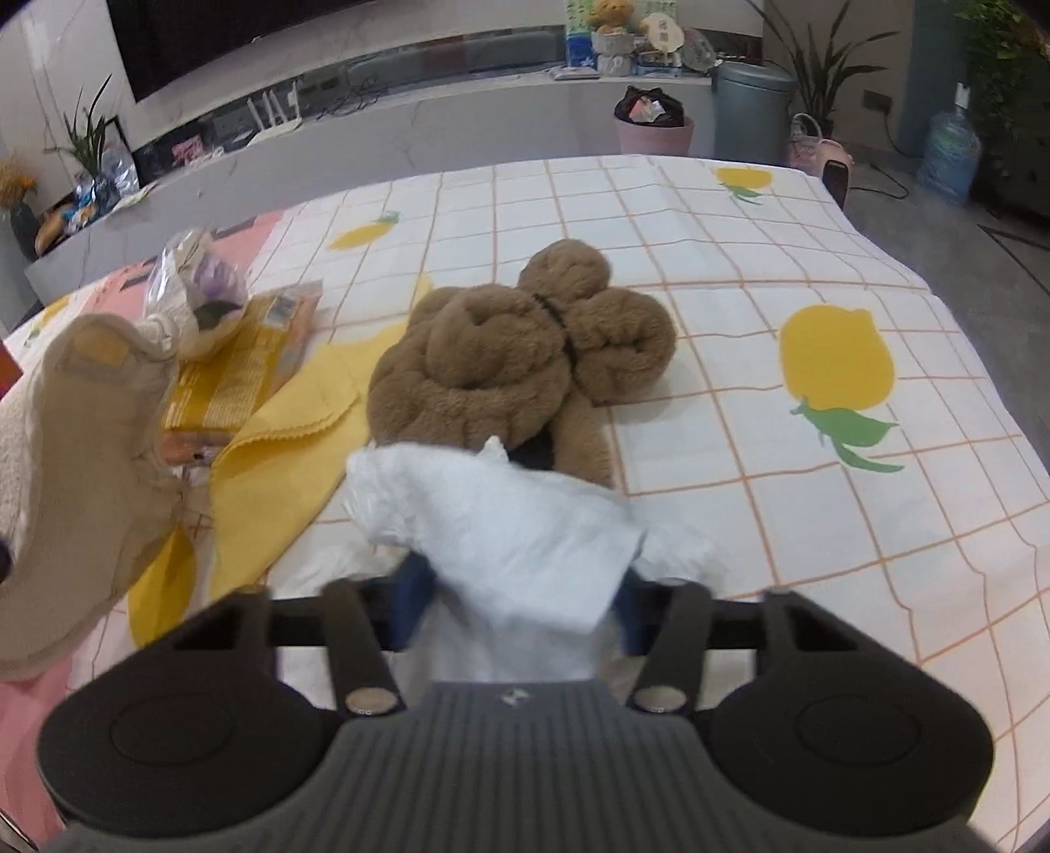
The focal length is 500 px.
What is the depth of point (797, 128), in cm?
117.5
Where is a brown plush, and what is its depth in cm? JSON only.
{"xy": [490, 359], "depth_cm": 16.8}
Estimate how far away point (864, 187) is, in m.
1.35
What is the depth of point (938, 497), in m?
0.16
